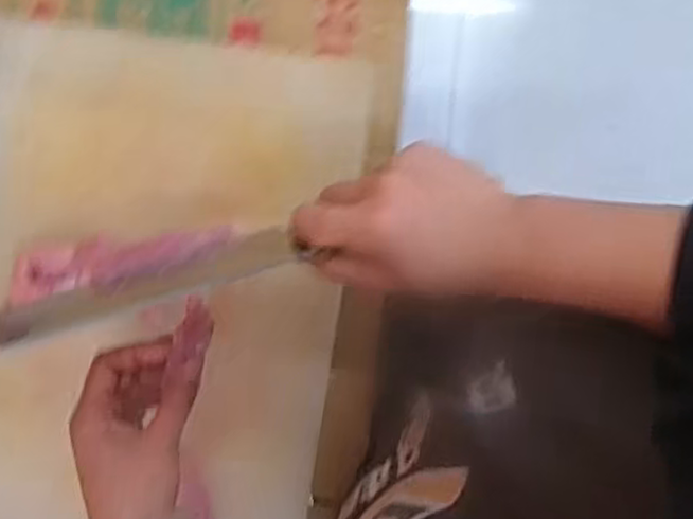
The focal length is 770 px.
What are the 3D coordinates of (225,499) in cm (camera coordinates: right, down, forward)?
(-10.2, 19.8, 64.3)

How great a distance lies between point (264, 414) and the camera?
64.2 cm

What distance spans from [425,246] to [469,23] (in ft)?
3.782

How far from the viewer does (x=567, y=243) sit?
413 mm

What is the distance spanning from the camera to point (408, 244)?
42.4 centimetres

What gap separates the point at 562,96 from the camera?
4.937 ft

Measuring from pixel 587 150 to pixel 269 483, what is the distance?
1.082 metres

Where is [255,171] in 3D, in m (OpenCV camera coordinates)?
(-0.074, -0.072, 0.615)

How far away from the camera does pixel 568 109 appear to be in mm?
1507

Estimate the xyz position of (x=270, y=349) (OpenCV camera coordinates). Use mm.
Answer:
(-64, 73, 635)

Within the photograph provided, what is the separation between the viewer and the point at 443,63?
4.863ft

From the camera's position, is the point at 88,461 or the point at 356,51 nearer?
the point at 88,461

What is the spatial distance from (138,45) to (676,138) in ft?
3.806

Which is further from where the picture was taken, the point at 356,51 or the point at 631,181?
the point at 631,181

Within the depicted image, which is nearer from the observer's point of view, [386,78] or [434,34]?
[386,78]

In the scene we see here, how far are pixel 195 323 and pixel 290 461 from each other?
194 millimetres

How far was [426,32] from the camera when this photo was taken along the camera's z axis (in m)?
1.464

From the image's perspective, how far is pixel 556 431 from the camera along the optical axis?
37.1 centimetres

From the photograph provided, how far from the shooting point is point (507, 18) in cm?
147.2

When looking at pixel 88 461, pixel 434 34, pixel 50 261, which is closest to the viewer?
pixel 88 461

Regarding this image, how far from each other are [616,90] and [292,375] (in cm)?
109.3

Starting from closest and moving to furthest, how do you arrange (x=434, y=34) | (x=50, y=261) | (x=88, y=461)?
(x=88, y=461), (x=50, y=261), (x=434, y=34)

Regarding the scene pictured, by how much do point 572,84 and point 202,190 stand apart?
1.063 m
